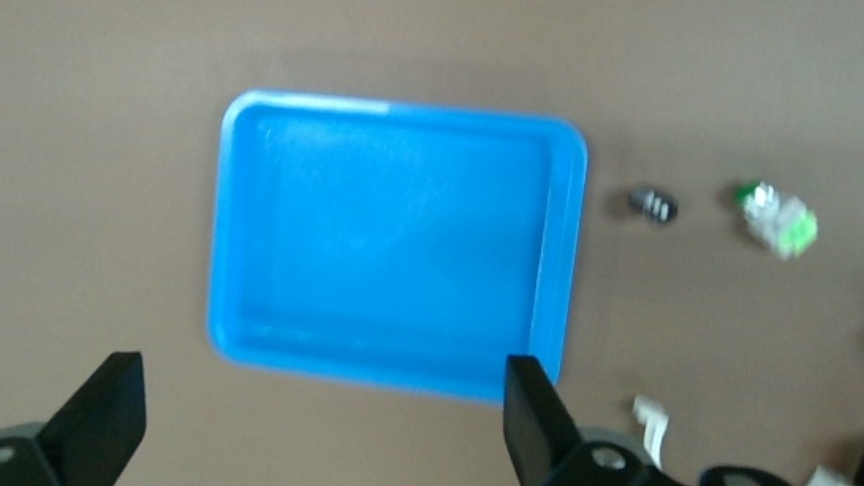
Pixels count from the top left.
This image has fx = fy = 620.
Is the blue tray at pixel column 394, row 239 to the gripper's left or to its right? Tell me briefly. I'm going with right.
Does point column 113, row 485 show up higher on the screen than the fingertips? No.
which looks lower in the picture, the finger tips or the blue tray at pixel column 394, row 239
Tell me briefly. The finger tips are lower in the picture.
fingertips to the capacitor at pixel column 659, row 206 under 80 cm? yes
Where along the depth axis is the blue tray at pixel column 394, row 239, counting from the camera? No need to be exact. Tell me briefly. Looks like 59 cm.
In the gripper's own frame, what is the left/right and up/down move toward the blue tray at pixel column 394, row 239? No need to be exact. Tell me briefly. Go 4 cm to the right and 5 cm down.
